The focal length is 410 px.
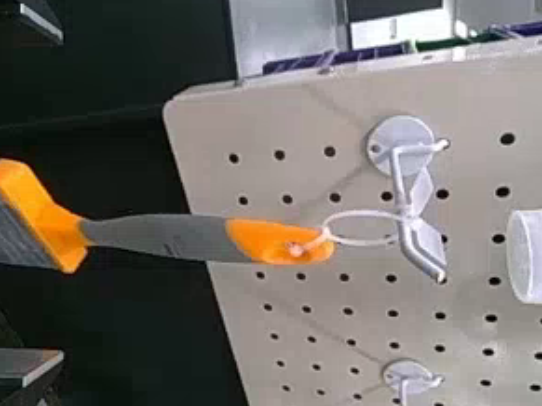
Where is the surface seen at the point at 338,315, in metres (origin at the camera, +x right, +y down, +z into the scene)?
(0.046, 0.078, 0.280)

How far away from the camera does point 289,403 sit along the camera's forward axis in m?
0.340

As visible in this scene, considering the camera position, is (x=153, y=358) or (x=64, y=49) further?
(x=153, y=358)

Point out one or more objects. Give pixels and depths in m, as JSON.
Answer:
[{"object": "yellow paint brush", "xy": [172, 237], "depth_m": 0.174}]

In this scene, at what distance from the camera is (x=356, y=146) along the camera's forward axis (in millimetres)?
219

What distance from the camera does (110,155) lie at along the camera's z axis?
287 mm

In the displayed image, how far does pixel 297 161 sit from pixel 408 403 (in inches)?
8.14

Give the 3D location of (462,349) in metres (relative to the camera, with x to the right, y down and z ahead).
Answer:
(0.125, 0.096, 0.266)

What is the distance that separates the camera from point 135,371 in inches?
15.80

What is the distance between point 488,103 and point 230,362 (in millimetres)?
289

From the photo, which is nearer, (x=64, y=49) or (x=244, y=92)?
(x=244, y=92)

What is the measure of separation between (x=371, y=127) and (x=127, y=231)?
0.132 metres

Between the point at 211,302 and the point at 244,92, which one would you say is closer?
the point at 244,92

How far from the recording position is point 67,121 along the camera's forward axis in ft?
0.873

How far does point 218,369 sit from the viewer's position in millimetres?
368

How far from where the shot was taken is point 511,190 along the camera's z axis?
21.0cm

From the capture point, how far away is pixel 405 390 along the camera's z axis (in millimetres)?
281

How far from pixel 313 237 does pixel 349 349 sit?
16.6 centimetres
